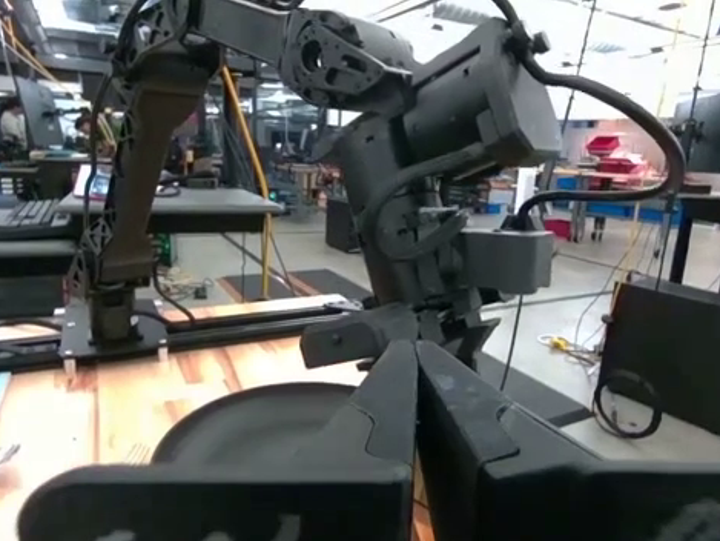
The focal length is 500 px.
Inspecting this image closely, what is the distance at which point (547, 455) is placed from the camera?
0.196 feet

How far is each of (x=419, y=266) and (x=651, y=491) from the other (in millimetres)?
258

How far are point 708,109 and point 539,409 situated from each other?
5.999ft

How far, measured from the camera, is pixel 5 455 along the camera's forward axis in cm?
42.3

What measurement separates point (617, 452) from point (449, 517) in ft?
7.47

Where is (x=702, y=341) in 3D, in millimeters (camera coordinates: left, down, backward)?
(-1521, 317, -2149)

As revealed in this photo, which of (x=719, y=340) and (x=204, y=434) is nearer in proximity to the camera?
(x=204, y=434)

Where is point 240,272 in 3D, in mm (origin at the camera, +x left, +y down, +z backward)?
(942, 19, -3928)

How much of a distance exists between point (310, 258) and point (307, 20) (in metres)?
4.56

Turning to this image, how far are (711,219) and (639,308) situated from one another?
97.9 centimetres

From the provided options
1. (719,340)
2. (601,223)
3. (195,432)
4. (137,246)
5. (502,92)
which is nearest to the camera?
(502,92)

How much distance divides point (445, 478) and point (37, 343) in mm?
714

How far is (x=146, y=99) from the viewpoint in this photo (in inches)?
18.67

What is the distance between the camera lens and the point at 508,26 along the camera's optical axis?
10.14 inches

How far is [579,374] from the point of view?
2719 millimetres

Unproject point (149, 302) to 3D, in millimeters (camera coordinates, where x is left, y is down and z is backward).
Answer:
(318, 48, -754)

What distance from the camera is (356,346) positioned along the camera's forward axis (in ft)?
0.79

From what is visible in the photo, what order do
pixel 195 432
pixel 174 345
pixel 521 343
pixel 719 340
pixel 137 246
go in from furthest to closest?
pixel 521 343 > pixel 719 340 > pixel 174 345 > pixel 137 246 > pixel 195 432

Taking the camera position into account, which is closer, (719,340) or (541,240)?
(541,240)

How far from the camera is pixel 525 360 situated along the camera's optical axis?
9.386ft

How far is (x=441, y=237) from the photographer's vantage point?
286 mm

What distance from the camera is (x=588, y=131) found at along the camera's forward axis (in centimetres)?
629.9

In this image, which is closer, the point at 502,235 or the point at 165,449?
the point at 502,235
